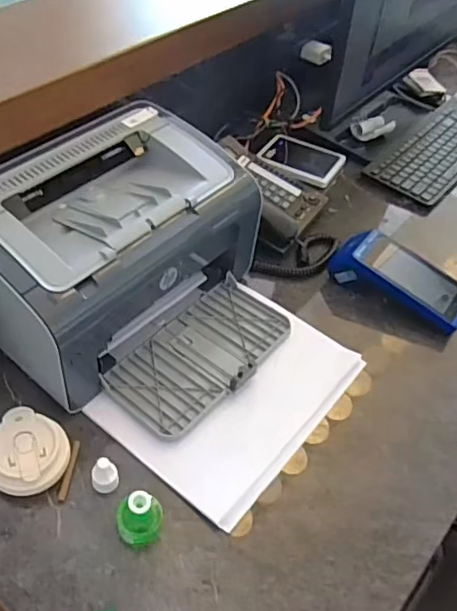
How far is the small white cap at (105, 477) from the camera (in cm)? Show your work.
Edge pixels: (105, 457), (105, 494)
Actual size ≈ 3.9 cm
Apparent size = 494 − 457 = 37 px
Focal length ≈ 550 px
Depth = focal length × actual size ÷ apparent size = 550 × 3.9 ÷ 37 = 58.0 cm
